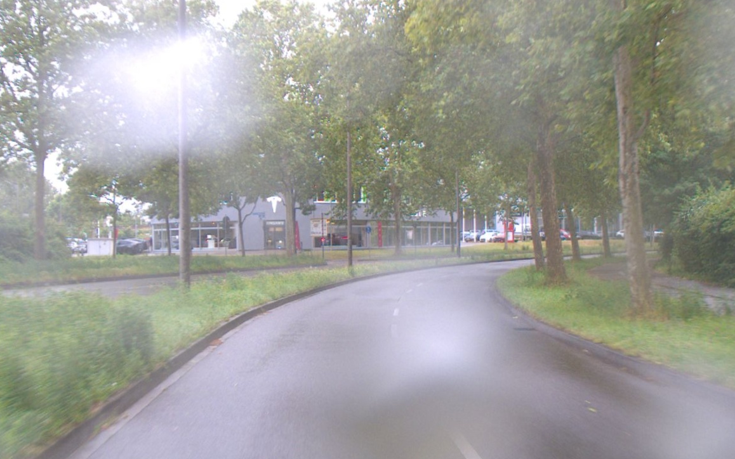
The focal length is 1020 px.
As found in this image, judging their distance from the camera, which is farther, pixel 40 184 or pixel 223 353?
pixel 40 184

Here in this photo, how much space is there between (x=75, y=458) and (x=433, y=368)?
23.4ft

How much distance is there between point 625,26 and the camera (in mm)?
19013

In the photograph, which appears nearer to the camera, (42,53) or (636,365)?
(636,365)

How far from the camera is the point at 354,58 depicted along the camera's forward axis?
3349cm

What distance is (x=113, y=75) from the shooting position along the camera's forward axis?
1489 inches

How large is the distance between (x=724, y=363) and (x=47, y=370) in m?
8.06

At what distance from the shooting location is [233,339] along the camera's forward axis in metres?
17.2

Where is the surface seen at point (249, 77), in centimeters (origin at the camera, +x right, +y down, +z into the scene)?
(-587, -721, 5060)

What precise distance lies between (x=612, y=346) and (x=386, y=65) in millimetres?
19386

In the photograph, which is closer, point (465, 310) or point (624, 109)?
point (624, 109)

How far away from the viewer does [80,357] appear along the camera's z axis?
331 inches

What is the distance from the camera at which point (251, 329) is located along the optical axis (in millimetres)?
19268

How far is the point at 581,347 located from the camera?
17.3 metres

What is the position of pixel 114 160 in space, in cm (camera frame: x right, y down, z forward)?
(-1155, -302, 4623)

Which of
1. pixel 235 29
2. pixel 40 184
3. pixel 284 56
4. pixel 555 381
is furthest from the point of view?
pixel 284 56

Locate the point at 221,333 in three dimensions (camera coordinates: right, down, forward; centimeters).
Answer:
(-250, 169, 1739)

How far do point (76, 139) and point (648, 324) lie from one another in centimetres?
2498

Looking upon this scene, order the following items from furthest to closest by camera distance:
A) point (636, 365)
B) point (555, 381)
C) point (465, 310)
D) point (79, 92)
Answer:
point (79, 92), point (465, 310), point (636, 365), point (555, 381)

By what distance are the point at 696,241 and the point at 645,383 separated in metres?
35.4

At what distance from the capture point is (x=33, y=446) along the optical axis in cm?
668

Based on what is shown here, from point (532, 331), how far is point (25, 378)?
1523 cm

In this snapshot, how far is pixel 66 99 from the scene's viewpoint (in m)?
44.0
